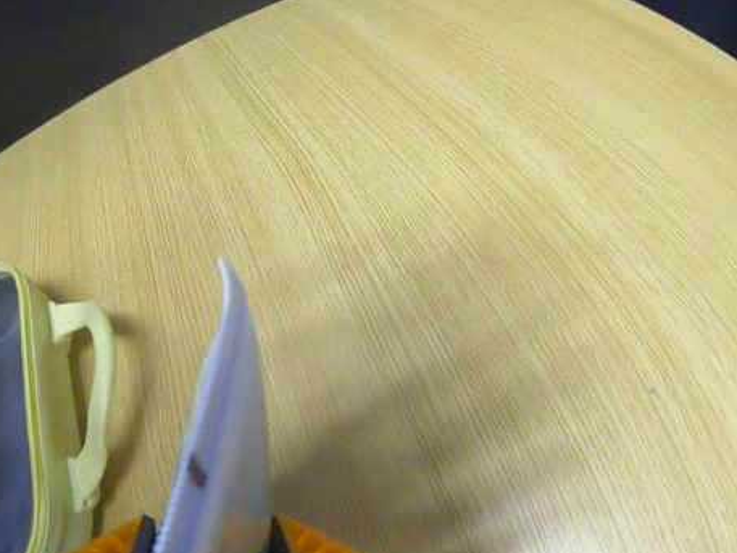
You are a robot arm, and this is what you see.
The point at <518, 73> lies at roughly 42.4cm from the camera.
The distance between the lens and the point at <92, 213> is 44.5cm.
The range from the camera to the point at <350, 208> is 37.6cm.
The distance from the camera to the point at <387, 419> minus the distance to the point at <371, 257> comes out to -6.7cm.
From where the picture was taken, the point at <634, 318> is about 28.6cm away.
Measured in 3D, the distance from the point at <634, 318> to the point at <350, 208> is 21.5cm.
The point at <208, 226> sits 39.9cm from the camera.
